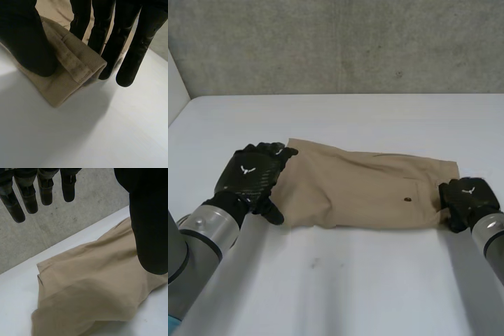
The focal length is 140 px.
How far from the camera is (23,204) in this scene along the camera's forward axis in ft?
2.027

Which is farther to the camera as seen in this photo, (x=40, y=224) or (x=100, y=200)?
(x=100, y=200)

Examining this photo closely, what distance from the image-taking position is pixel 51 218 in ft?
2.304

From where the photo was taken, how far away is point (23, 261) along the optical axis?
2.120 feet

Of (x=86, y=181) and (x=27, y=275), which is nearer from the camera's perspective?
(x=27, y=275)

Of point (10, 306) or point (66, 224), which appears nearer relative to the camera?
point (10, 306)

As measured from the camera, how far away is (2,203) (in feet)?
1.890

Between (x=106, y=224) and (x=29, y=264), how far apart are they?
1.446 ft

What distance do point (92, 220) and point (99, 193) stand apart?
0.556 ft

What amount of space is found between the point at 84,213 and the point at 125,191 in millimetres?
369

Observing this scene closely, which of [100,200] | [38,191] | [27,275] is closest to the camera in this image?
[27,275]

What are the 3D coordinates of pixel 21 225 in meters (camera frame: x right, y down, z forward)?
(-0.294, -0.125, 0.628)

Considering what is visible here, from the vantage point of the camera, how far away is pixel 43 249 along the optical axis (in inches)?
27.46

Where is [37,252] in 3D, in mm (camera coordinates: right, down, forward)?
(-234, 4, 683)

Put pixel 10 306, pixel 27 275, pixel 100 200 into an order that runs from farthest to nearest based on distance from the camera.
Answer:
pixel 100 200
pixel 27 275
pixel 10 306

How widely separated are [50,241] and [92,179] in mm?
441

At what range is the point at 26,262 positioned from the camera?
63.1cm

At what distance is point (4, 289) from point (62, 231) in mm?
398

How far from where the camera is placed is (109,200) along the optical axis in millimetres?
890

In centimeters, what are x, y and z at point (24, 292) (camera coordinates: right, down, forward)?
(-19.8, 13.7, 44.3)

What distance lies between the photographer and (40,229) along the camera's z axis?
2.225 ft

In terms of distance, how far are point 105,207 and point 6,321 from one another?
78.5cm

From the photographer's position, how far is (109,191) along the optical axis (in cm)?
88.0
